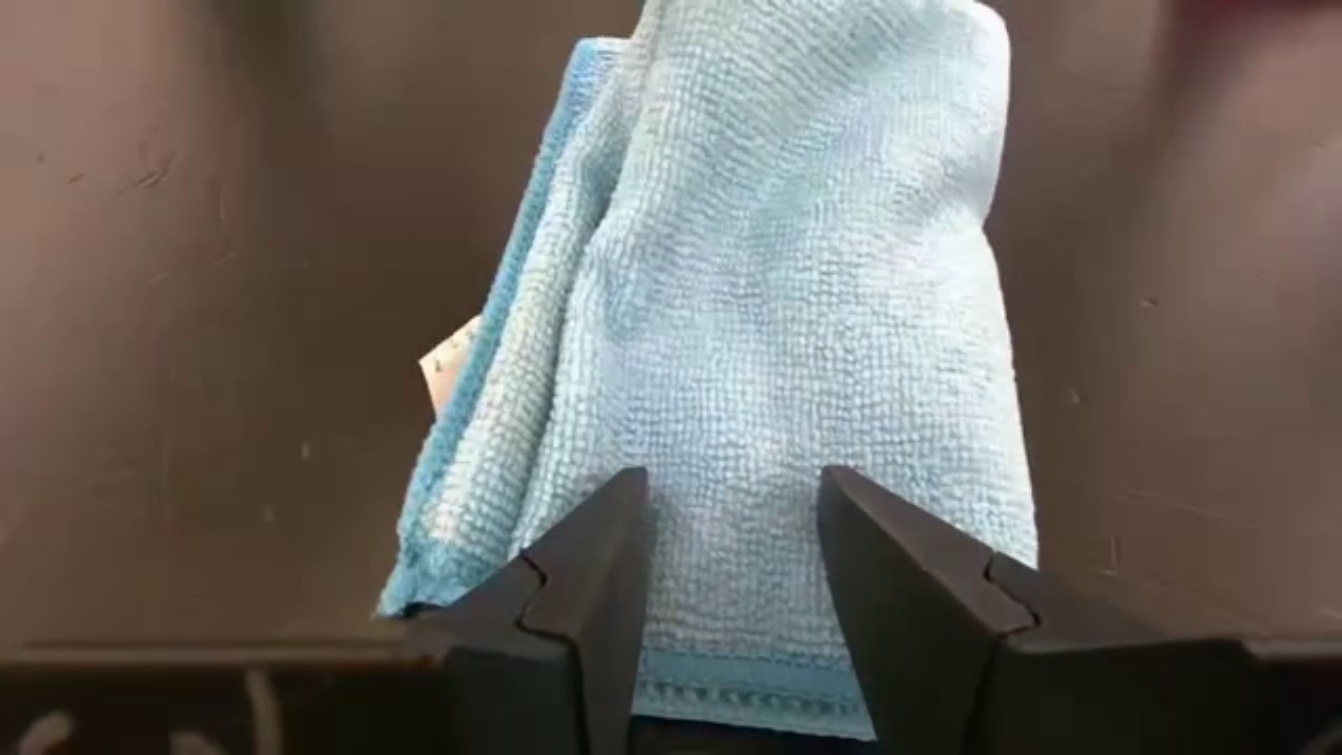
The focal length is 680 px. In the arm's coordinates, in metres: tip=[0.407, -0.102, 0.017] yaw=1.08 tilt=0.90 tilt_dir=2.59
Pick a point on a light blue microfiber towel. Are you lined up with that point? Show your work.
Light blue microfiber towel: pixel (743, 324)
Where the gripper would land if it went straight down: (736, 510)
Error right in the image ≈ 0.002 m
Error up in the image ≈ 0.036 m
Image right, in the arm's axes = (cos(yaw), sin(yaw)) = (cos(1.08), sin(1.08)) = (0.471, 0.882)
Image up, in the arm's axes = (-sin(yaw), cos(yaw)) = (-0.882, 0.471)
Move = error right × image right + error up × image up = 0.002 × (0.471, 0.882) + 0.036 × (-0.882, 0.471) = (-0.031, 0.019) m
Goal = tip + move = (0.407, -0.102) + (-0.031, 0.019) = (0.376, -0.083) m
Distance to move = √((-0.031)² + 0.019²) = 0.036 m
Lined up (within 0.02 m)? 0.036 ≥ 0.02, so no
